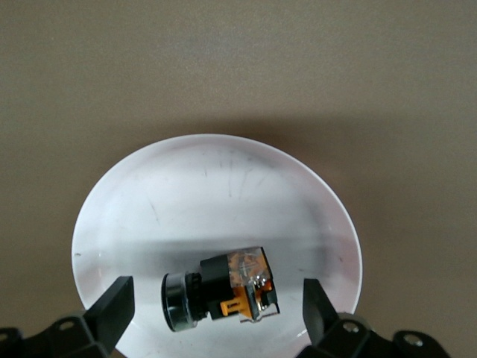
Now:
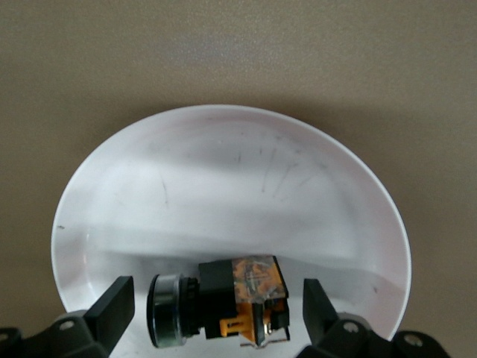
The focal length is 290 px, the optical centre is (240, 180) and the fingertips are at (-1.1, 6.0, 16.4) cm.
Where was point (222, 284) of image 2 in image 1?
[220, 275]
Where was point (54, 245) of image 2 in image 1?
[74, 269]
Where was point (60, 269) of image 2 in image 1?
[82, 285]
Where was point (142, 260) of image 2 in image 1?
[148, 267]
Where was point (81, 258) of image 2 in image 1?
[97, 273]
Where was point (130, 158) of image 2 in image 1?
[121, 190]
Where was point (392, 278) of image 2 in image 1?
[349, 247]
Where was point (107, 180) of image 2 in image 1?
[107, 211]
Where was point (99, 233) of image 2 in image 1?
[109, 252]
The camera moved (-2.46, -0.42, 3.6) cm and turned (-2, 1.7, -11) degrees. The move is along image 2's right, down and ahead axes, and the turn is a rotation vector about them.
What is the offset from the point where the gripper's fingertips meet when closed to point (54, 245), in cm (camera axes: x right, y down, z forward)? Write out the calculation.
Match in image 1: (74, 269)
Lens distortion: small
Corrected for the turn = (74, 269) rotated by (2, -1.7, 11) degrees = (51, 225)
Disparity in y = 225 - 245 = -20 px
Pixels from centre = 225 - 180 = 45 px
Depth = (focal length * move down - pixels from centre * move ahead) / disparity = (290 * (-0.42) - 45 * 3.6) / (-20) = (-121.8 - 162) / (-20) = -283.8 / (-20) = 14.2 cm
Right of the camera ≈ -9.3 cm
Down from the camera ≈ 3.2 cm
Offset = (right, down, depth) - fingertips = (-9.3, 3.2, 14.2) - (-1.1, 6.0, 16.4) = (-8.2, -2.8, -2.2) cm
Between the fingers? no
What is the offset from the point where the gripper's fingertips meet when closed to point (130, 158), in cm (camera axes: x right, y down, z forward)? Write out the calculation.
Match in image 1: (121, 190)
Lens distortion: small
Corrected for the turn = (121, 190) rotated by (2, -1.7, 11) degrees = (112, 156)
Disparity in x = 112 - 130 = -18 px
Pixels from centre = 112 - 240 = -128 px
Depth = (focal length * move right - pixels from centre * move ahead) / disparity = (290 * (-2.46) - (-128) * 3.6) / (-18) = (-713.4 - (-460.8)) / (-18) = -252.6 / (-18) = 14.0 cm
Right of the camera = (x - centre x) * depth / focal length = (130 - 240) * 14.0 / 290 = -5.3 cm
Down from the camera = (y - centre y) * depth / focal length = (158 - 180) * 14.0 / 290 = -1.1 cm
Offset = (right, down, depth) - fingertips = (-5.3, -1.1, 14.0) - (-1.1, 6.0, 16.4) = (-4.2, -7.1, -2.4) cm
Between the fingers? no
